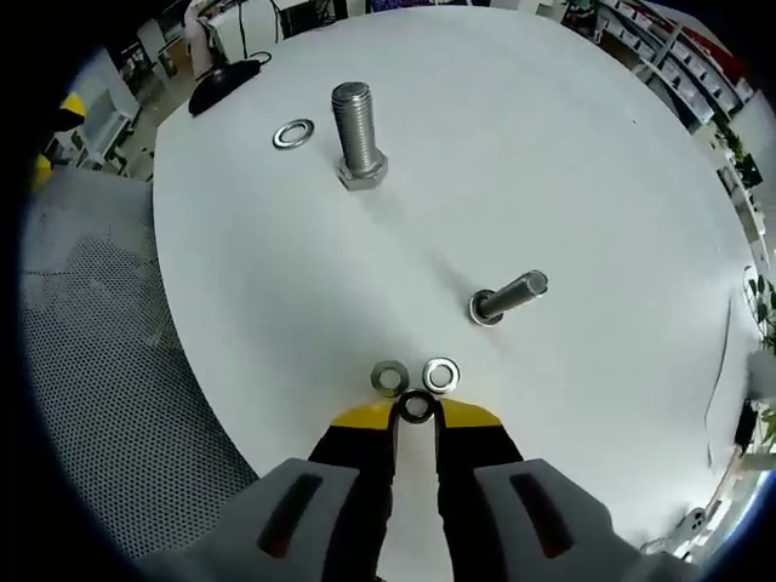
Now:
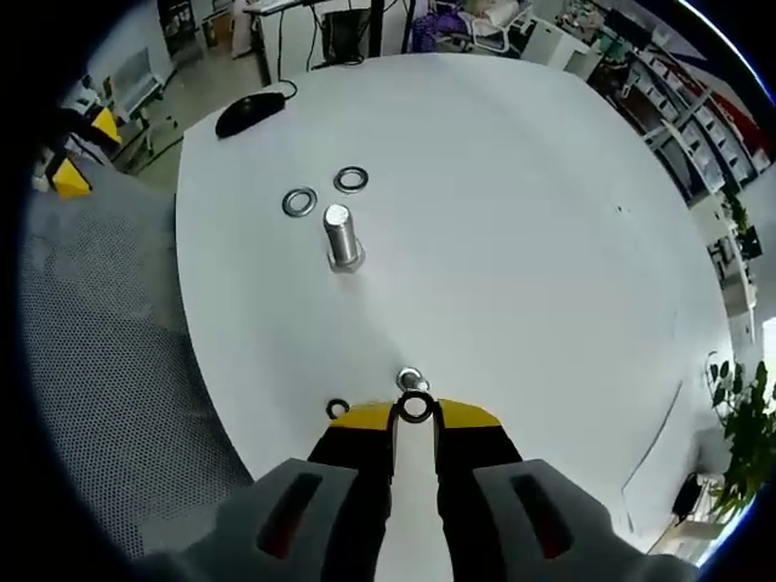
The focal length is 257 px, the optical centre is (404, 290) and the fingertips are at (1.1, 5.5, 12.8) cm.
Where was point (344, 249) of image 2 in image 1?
[361, 148]
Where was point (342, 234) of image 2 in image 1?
[358, 120]
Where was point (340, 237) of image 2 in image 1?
[355, 125]
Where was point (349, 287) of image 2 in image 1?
[371, 208]
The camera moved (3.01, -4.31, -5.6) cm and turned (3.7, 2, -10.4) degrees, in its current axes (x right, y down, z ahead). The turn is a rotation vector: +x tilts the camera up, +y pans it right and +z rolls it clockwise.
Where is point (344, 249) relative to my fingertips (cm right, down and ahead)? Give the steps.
In image 1: (361, 148)
Lens distortion: too large to triangulate
Depth by eye ~ 18.5 cm
Right of the camera ~ -4.4 cm
Down from the camera ~ -3.1 cm
Offset = (right, down, depth) - fingertips = (-4.4, -3.1, 18.5) - (1.1, 5.5, 12.8) = (-5.5, -8.6, 5.7) cm
Between the fingers? no
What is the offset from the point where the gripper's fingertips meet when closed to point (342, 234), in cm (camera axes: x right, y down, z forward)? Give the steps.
In image 1: (358, 120)
Lens distortion: too large to triangulate
Depth by eye ~ 16.4 cm
Right of the camera ~ -4.1 cm
Down from the camera ~ -3.7 cm
Offset = (right, down, depth) - fingertips = (-4.1, -3.7, 16.4) - (1.1, 5.5, 12.8) = (-5.2, -9.2, 3.6) cm
Between the fingers? no
